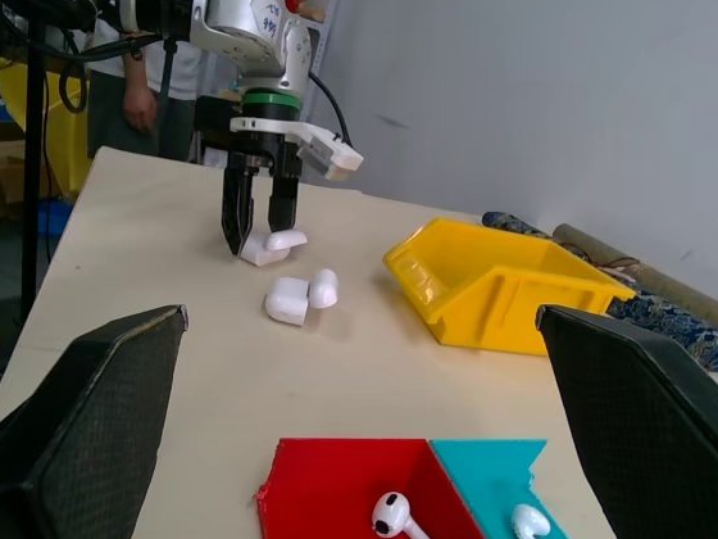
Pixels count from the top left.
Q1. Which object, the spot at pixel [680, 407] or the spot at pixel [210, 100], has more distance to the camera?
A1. The spot at pixel [210, 100] is the farther one.

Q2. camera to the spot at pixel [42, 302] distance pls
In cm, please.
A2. 32 cm or so.

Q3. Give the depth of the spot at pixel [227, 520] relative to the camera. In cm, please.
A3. It's about 22 cm away.

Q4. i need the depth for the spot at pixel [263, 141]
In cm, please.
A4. 41 cm or so.

